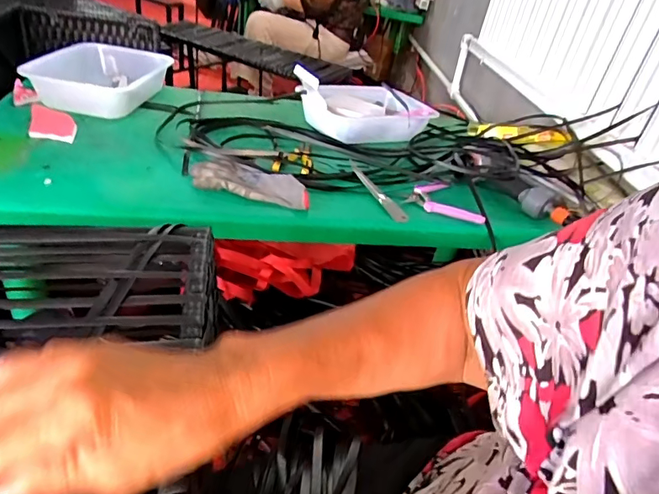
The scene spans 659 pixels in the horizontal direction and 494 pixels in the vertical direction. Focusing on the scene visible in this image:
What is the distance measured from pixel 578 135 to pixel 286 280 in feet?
2.411

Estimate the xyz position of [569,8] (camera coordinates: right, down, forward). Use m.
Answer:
(0.665, -0.661, 1.318)

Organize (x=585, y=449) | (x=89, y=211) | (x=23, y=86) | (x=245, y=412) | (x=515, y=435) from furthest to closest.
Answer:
1. (x=23, y=86)
2. (x=89, y=211)
3. (x=515, y=435)
4. (x=245, y=412)
5. (x=585, y=449)

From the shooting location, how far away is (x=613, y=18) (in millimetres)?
1086

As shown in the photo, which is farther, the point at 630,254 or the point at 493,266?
the point at 493,266

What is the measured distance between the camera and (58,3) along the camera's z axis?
1014mm

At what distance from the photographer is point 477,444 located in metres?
0.440

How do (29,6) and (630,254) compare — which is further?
(29,6)

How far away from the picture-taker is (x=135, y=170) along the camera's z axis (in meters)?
0.764

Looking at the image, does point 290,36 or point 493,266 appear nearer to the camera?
point 493,266

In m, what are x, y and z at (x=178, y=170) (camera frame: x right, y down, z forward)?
(-0.248, -0.126, 0.773)

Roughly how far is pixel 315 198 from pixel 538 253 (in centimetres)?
50.9

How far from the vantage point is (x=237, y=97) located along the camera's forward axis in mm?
1067

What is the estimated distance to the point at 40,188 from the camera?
671mm

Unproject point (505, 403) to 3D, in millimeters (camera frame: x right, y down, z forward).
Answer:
(111, 99, 300)

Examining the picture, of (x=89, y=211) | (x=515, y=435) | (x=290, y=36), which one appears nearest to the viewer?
(x=515, y=435)

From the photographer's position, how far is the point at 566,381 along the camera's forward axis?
0.248 m

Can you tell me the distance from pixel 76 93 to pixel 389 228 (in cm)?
63.7

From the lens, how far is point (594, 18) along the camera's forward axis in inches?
45.09

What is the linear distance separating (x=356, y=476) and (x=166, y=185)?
50.2 centimetres

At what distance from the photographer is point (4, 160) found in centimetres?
71.1

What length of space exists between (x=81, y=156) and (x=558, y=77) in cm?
113.8

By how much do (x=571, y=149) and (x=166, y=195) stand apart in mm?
794
